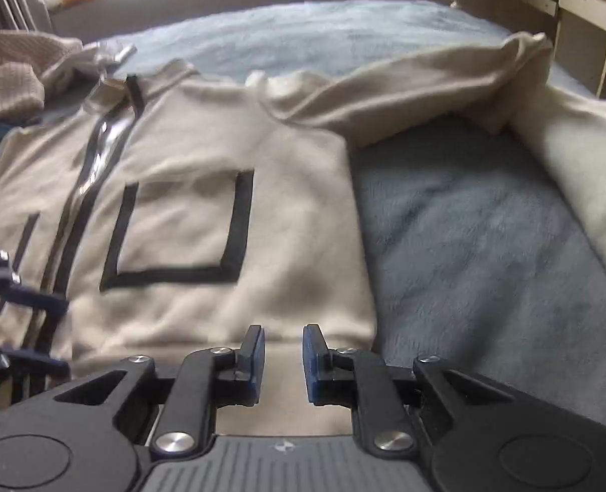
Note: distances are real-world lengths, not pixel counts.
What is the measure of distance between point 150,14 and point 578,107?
1748mm

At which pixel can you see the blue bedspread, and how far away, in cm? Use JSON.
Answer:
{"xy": [464, 252], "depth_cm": 25.9}

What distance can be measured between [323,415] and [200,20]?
1.034m

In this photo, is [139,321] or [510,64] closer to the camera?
[139,321]

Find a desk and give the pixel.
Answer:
[589, 2]

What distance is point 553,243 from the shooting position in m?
0.258

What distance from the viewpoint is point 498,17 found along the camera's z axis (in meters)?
1.326

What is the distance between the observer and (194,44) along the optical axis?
69.5cm

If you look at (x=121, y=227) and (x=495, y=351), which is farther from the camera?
(x=121, y=227)

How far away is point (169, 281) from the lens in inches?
10.20

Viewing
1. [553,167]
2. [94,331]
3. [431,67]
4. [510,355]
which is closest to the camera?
[510,355]

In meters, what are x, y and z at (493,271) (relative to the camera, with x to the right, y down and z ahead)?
(0.138, 0.018, 0.246)

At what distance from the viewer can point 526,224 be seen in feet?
0.898

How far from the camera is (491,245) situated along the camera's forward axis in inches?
10.30

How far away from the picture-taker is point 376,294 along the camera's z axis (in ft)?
0.793

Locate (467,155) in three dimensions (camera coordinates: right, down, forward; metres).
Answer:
(0.164, -0.090, 0.339)

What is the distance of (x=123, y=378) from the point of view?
3.01 inches

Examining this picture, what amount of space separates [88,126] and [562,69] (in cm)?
89.2

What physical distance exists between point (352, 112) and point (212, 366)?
311 millimetres
